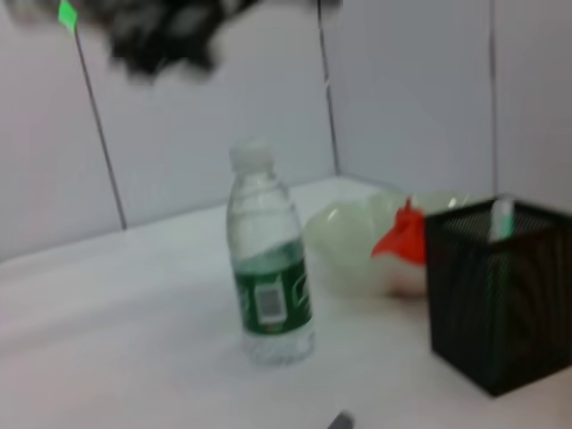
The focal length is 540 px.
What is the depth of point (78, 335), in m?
0.540
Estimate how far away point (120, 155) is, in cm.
86.7
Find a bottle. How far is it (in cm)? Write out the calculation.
Pixel: (263, 223)
Endpoints: (250, 142), (283, 363)
Size in the image = sqrt((283 - 250)^2 + (363 - 142)^2) = 223 px
Actual size ≈ 17.7 cm
Distance from the camera = focal length * actual size / size in the image = 540 * 17.7 / 223 = 42.9 cm
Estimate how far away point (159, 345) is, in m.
0.496
